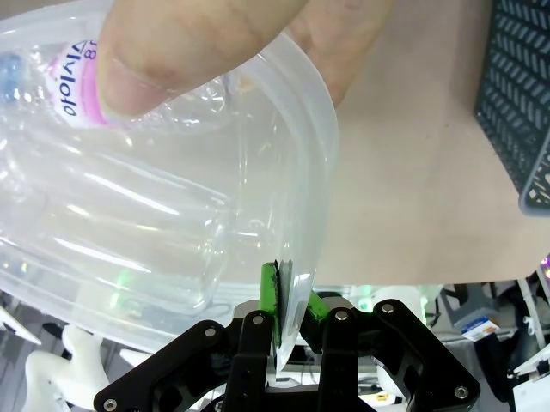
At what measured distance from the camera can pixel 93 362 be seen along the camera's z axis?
0.64m

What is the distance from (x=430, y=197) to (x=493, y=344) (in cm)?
229.6

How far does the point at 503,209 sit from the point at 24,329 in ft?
6.89

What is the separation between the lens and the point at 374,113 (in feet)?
0.91

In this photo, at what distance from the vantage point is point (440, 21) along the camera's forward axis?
8.08 inches

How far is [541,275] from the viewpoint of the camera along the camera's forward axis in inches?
58.27

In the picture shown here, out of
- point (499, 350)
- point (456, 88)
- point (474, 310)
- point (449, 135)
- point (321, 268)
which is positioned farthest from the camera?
point (499, 350)

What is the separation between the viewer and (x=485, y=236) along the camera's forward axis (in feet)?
1.24

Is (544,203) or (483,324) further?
(483,324)

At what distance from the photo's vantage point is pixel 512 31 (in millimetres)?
168

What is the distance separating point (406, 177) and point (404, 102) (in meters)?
0.09

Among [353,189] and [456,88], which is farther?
[353,189]

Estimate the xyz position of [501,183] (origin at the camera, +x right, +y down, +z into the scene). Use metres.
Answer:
(0.278, -0.036, 0.313)

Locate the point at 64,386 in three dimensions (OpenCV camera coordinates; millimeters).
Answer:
(-520, 431, 556)

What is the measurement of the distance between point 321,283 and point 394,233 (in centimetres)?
15.1

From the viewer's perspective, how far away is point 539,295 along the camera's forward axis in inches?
56.50

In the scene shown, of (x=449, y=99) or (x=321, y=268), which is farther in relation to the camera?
(x=321, y=268)

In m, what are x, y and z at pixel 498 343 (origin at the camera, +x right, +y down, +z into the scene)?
(1.691, 0.996, 1.780)

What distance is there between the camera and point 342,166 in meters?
0.33

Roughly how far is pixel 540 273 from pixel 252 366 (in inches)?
89.68

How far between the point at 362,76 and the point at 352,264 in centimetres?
27.6

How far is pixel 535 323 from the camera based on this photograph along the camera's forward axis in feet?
3.72

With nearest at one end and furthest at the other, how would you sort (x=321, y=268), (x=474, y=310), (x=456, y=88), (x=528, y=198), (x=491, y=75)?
(x=528, y=198) < (x=491, y=75) < (x=456, y=88) < (x=321, y=268) < (x=474, y=310)
